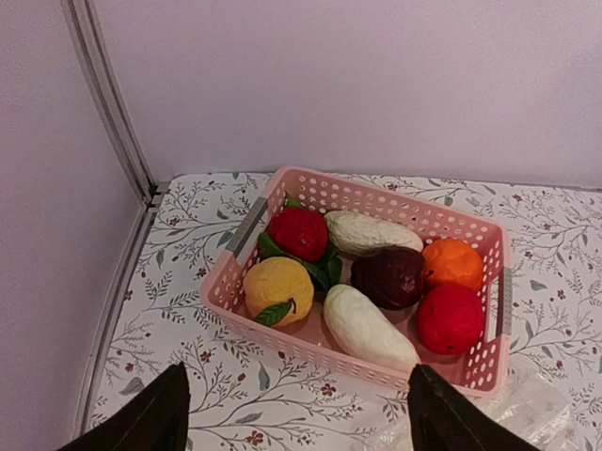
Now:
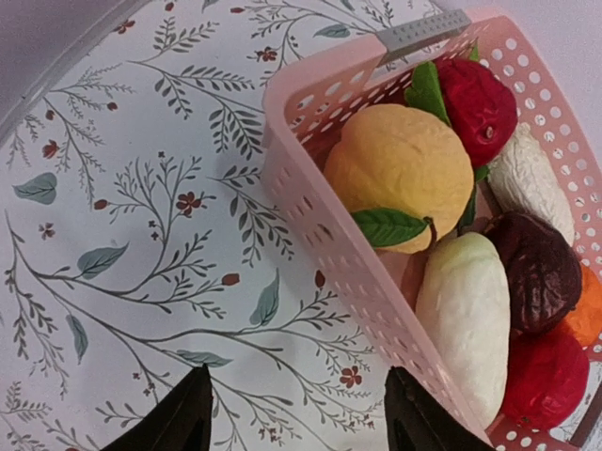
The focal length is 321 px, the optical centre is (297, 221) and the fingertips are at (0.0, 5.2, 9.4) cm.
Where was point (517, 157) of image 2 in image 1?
[342, 231]
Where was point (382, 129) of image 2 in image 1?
[250, 280]
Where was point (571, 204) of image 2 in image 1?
[397, 220]
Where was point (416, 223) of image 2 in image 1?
[284, 304]
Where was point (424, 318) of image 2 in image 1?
[334, 339]
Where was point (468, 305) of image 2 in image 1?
[341, 319]
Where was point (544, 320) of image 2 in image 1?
[406, 294]
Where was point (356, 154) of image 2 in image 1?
[248, 295]
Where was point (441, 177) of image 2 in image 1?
[280, 282]
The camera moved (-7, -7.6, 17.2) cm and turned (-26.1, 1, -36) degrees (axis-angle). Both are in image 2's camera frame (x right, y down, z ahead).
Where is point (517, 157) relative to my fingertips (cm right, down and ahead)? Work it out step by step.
Same point in image 1: (342, 231)
Lens distortion: too large to triangulate
Depth ≈ 18.4 cm
Right of the camera ≈ 15.3 cm
Down from the camera ≈ -4.5 cm
From the fingertips = (right, down, depth) − fingertips = (15.3, -4.5, 18.4) − (0.0, 5.2, 9.4) = (15.3, -9.7, 9.0) cm
If I closed now, would that point be between the fingertips? no
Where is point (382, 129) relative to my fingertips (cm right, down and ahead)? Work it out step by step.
Same point in image 1: (250, 280)
Lens distortion: small
Without the rotation = (250, 280) rotated by (26.1, -1, 36) degrees = (262, 97)
Disparity in x = 262 − 382 = -120 px
Pixels from centre = 262 − 297 = -35 px
Depth = (focal length × move right − pixels from centre × move ahead) ÷ disparity = (321 × (-7) − (-35) × 17.2) ÷ (-120) = (-2247 − (-602)) ÷ (-120) = -1645 ÷ (-120) = 13.7 cm
Right of the camera ≈ 3.8 cm
Down from the camera ≈ -4.2 cm
From the fingertips = (right, down, depth) − fingertips = (3.8, -4.2, 13.7) − (0.0, 5.2, 9.4) = (3.8, -9.4, 4.3) cm
If I closed now, would that point be between the fingertips? no
